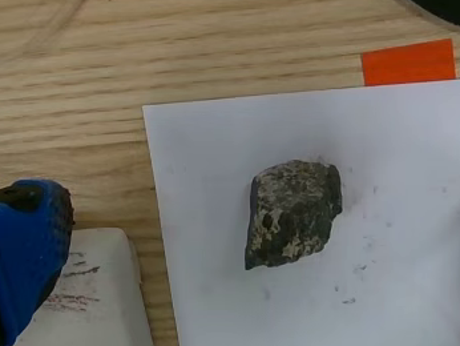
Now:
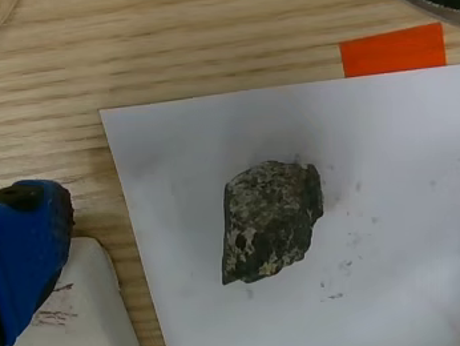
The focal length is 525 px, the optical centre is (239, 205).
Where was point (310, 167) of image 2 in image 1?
[332, 166]
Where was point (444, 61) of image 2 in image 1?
[454, 75]
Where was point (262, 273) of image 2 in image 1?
[285, 255]
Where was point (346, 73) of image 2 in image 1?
[365, 82]
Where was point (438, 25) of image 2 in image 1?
[449, 41]
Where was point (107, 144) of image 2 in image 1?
[145, 138]
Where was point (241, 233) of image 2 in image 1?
[268, 213]
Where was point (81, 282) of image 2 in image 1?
[106, 268]
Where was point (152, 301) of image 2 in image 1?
[170, 298]
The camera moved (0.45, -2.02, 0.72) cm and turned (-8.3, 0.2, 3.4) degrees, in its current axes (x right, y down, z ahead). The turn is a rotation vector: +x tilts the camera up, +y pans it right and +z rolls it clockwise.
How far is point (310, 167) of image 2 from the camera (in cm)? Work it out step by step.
Match in image 1: (332, 166)
Lens distortion: small
Without the rotation = (332, 166) rotated by (8.3, -0.2, -3.4) degrees = (327, 83)
Shift in y = 83 - 167 = -84 px
Pixels from centre = 83 - 205 = -122 px
Depth = (focal length * move down - pixels from centre * move ahead) / shift = (525 * (-2.02) - (-122) * 0.72) / (-84) = (-1060.5 - (-87.84)) / (-84) = -972.66 / (-84) = 11.6 cm
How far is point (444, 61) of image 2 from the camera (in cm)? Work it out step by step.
Match in image 1: (454, 75)
Lens distortion: small
Without the rotation = (454, 75) rotated by (8.3, -0.2, -3.4) degrees = (452, -22)
Shift in y = -22 - 61 = -83 px
Pixels from centre = -22 - 205 = -227 px
Depth = (focal length * move down - pixels from centre * move ahead) / shift = (525 * (-2.02) - (-227) * 0.72) / (-83) = (-1060.5 - (-163.44)) / (-83) = -897.06 / (-83) = 10.8 cm
